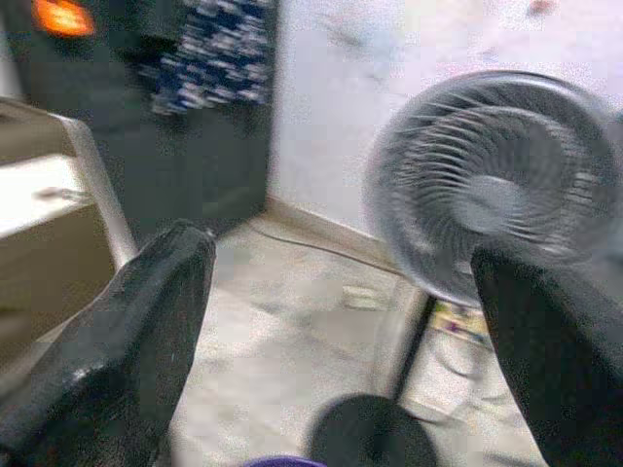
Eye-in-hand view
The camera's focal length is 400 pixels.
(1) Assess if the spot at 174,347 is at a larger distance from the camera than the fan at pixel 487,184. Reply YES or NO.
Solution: NO
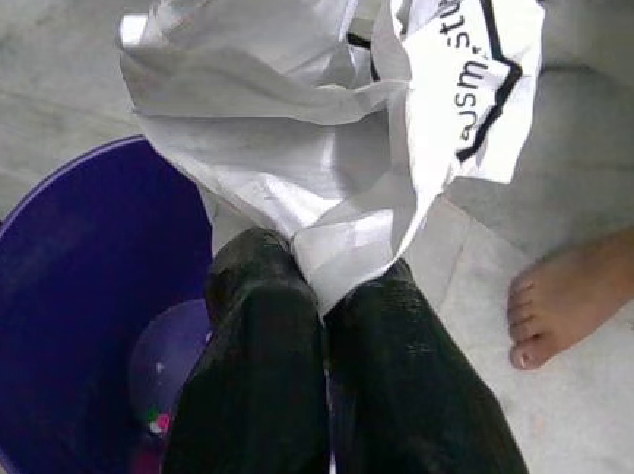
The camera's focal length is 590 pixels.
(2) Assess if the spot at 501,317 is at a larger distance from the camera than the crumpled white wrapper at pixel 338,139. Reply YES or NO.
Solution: YES
